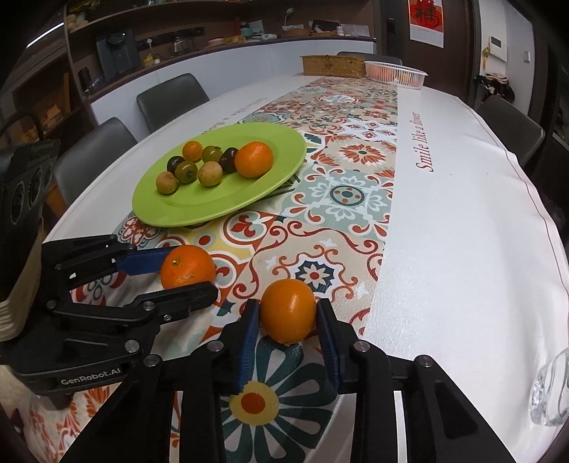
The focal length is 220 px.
Q1. What's the camera's distance to the woven box at (332, 66)? Use a full sentence.
A1. The image puts the woven box at (332, 66) at a depth of 65.2 centimeters.

Q2. What's the distance to the surface at (253, 323) from the camera position? Use a full sentence.
A2. In camera coordinates, the surface at (253, 323) has a depth of 9.9 centimeters.

Q3. Which one is deeper in the image, the white basket at (397, 72) or the plate at (213, 206)? Use a full sentence.
A3. Seen from the camera, of the plate at (213, 206) and the white basket at (397, 72) the further one is the white basket.

Q4. the depth at the surface at (319, 419)? Use a full sentence.
A4. The surface at (319, 419) appears at a camera distance of 9.0 centimeters.

Q5. Estimate how far from the lens the surface at (221, 320) is. Use a full sentence.
A5. The depth at the surface at (221, 320) is 13.4 centimeters.

Q6. Compute the depth of the surface at (138, 161) in camera coordinates. Use a full sentence.
A6. The camera's distance to the surface at (138, 161) comes out to 34.8 centimeters.

